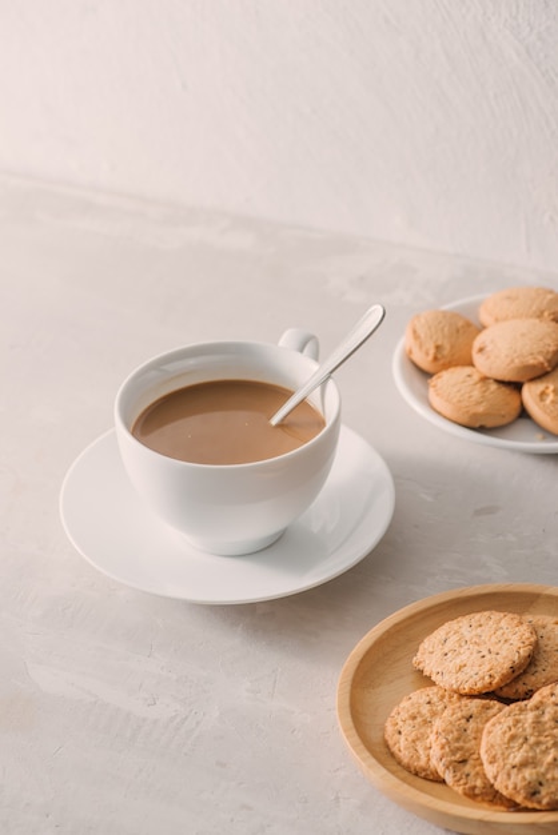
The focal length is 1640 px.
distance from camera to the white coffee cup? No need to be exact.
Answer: 27 inches.
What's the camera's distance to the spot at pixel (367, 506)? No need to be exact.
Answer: Maybe 30 inches.
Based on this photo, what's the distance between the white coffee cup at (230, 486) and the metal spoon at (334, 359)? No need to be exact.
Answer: Straight line: 3 inches.
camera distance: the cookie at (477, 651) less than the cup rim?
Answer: yes
